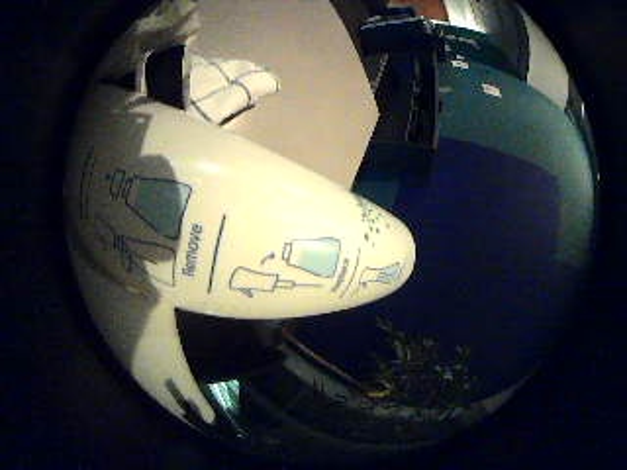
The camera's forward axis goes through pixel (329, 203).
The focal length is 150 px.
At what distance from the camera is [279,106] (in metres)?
0.253

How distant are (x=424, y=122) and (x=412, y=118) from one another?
0.560ft

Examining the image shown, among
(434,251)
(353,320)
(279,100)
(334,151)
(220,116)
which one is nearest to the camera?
(220,116)

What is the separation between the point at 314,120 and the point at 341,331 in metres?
1.957

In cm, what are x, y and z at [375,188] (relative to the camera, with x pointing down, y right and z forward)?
(-9.8, 47.6, 159.3)

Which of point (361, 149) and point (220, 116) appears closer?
point (220, 116)

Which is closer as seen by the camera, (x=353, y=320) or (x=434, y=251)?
(x=434, y=251)

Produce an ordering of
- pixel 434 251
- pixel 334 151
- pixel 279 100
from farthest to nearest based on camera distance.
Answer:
1. pixel 434 251
2. pixel 334 151
3. pixel 279 100

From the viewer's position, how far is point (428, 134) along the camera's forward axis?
3.356ft

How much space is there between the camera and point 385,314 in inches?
44.71

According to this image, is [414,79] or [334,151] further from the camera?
[414,79]

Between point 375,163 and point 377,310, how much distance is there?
1426 mm

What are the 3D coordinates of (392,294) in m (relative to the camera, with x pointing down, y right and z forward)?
(0.914, 0.571, 1.164)

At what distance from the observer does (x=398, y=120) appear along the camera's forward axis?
1.076m

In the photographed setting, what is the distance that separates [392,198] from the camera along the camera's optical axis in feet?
4.786

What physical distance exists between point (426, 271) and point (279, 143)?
4.770ft

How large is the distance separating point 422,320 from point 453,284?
1.388 ft

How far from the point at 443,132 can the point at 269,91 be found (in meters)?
1.851

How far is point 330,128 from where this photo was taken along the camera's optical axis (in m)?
0.385

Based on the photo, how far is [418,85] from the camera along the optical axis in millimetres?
1102

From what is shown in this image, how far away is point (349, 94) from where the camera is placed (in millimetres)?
425

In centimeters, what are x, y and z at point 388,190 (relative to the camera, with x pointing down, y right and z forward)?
(-7.3, 60.3, 150.6)

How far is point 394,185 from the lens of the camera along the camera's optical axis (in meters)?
1.497
